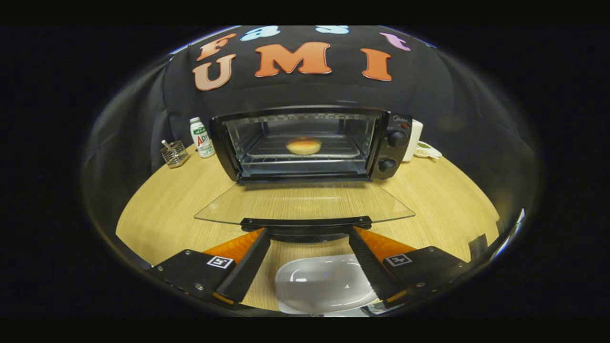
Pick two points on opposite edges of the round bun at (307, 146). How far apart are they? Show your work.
Physical size ≈ 7.2 cm
Edges: (286, 146), (321, 146)
Apparent size = 321 − 286 = 35 px
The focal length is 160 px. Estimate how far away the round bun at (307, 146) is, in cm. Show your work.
Depth = focal length × physical size / apparent size = 160 × 7.2 / 35 = 32.9 cm
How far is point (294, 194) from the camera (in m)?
0.335
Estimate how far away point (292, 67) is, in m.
0.568
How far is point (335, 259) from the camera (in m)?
0.199
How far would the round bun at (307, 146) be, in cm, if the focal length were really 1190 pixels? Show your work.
Depth = focal length × physical size / apparent size = 1190 × 7.2 / 35 = 244.8 cm
